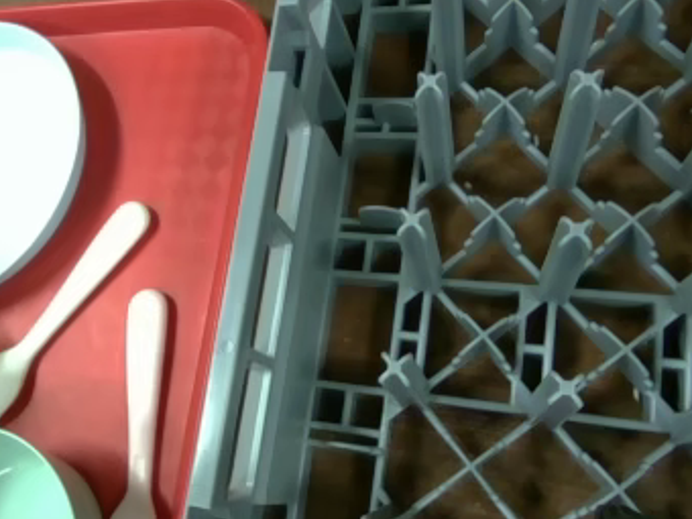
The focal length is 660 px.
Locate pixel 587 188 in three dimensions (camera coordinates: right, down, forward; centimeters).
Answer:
(10.7, -3.1, 31.1)

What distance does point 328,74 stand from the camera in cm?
30.4

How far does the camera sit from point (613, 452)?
0.898ft

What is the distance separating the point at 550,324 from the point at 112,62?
292 mm

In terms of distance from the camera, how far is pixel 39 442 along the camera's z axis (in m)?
0.33

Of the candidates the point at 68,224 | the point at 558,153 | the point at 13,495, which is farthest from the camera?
the point at 68,224

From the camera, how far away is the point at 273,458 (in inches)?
10.19

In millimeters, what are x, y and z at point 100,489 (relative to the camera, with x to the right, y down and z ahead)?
(-122, 114, 311)

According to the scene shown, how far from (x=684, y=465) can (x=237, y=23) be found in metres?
0.31

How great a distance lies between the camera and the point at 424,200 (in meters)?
0.32

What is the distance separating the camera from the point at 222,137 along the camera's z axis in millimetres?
362

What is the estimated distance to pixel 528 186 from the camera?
1.033 feet

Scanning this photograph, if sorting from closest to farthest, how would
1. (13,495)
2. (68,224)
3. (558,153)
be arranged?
(558,153) → (13,495) → (68,224)

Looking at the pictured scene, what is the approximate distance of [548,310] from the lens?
0.29m

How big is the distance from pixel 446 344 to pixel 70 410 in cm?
19.5

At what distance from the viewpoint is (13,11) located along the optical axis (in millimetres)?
407

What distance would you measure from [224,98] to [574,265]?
0.21 m

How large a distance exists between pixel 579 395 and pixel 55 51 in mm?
330

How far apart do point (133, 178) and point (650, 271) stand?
0.26 m

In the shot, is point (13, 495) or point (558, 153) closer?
point (558, 153)

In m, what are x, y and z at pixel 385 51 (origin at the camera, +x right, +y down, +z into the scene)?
(0.019, -0.107, 0.351)

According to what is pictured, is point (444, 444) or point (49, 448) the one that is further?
point (49, 448)
